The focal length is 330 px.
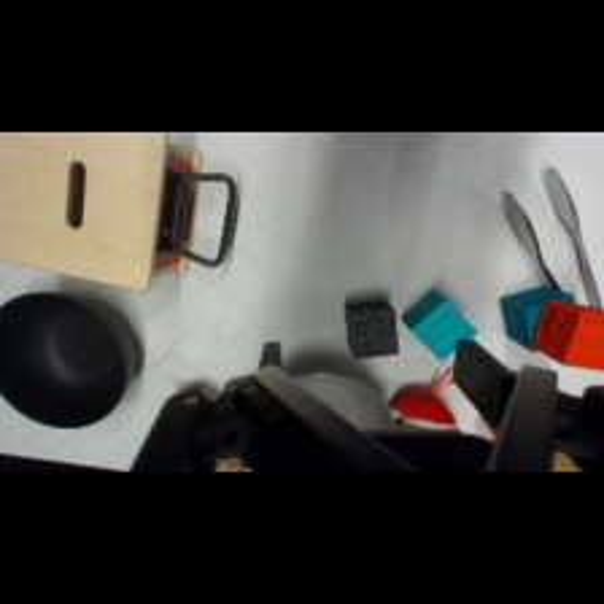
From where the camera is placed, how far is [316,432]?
0.256ft

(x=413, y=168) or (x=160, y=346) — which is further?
(x=160, y=346)

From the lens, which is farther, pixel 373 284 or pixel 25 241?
pixel 373 284

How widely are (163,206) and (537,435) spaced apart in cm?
35.5

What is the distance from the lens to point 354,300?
0.429 meters

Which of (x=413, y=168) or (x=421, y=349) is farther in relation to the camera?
(x=421, y=349)

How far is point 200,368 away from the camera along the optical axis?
45.7cm

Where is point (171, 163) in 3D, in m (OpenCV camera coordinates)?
(-0.134, -0.146, 0.331)

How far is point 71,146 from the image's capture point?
0.970 ft

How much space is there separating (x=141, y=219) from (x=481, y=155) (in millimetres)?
384

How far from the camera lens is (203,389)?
46.2cm

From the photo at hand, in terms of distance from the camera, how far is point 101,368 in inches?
17.88

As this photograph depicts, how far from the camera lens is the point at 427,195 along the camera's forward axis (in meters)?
0.398

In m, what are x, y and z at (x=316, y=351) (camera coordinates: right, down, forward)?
(0.019, 0.063, 0.447)

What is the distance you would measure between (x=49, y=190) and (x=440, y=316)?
42.1 centimetres

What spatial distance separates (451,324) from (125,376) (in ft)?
1.306

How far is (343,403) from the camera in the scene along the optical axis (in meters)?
0.456
